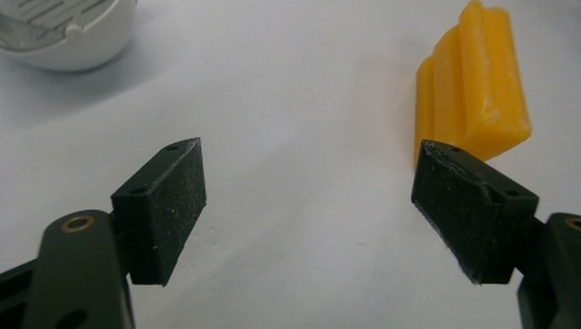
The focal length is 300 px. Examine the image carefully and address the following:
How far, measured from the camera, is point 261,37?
0.247m

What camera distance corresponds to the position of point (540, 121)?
0.261 m

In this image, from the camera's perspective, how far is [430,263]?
182 millimetres

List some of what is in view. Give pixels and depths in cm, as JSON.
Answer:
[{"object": "orange block", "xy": [474, 96], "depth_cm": 16.7}]

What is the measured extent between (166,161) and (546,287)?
0.320 ft

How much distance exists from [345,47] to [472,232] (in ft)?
0.717

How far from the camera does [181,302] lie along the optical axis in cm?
14.9

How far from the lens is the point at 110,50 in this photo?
191mm

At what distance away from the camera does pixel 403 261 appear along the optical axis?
7.09 inches

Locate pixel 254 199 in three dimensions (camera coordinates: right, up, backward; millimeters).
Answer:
(-21, -22, -181)

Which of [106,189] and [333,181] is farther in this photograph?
[333,181]

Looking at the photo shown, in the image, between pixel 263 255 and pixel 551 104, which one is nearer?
pixel 263 255

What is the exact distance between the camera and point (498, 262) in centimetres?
7.3

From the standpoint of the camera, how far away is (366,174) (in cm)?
20.4

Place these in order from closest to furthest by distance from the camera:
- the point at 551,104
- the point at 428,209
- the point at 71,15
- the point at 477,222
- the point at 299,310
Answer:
the point at 477,222 → the point at 428,209 → the point at 299,310 → the point at 71,15 → the point at 551,104

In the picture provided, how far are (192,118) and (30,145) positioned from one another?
0.093 metres

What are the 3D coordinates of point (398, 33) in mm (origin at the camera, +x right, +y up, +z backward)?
(103, 123, -279)

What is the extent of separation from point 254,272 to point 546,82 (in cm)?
32.4
